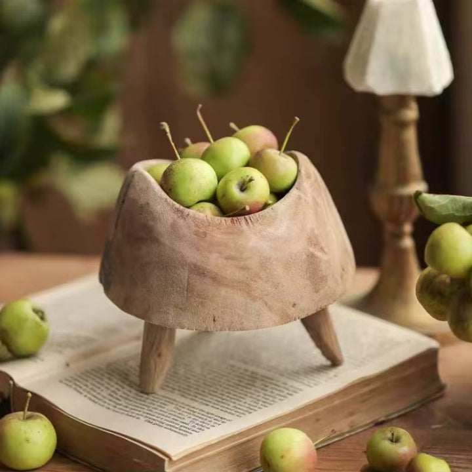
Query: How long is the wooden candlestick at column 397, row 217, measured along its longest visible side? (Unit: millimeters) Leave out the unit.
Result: 157
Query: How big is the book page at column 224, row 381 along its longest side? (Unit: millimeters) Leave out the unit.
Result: 250
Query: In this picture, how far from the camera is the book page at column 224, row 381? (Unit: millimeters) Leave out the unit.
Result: 865
